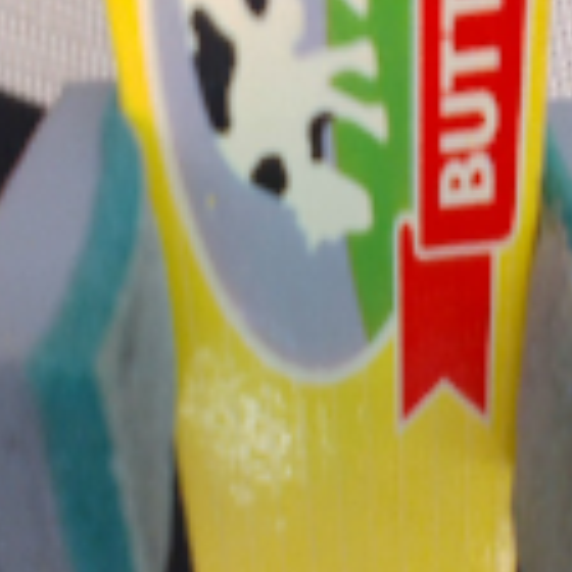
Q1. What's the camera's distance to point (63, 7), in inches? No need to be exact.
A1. 7 in.

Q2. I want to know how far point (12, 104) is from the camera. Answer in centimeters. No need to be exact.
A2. Roughly 17 cm.

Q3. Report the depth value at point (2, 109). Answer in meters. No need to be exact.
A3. 0.17 m.

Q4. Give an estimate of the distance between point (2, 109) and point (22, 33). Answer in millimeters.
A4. Straight line: 16 mm.

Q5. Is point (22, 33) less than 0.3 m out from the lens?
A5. Yes.

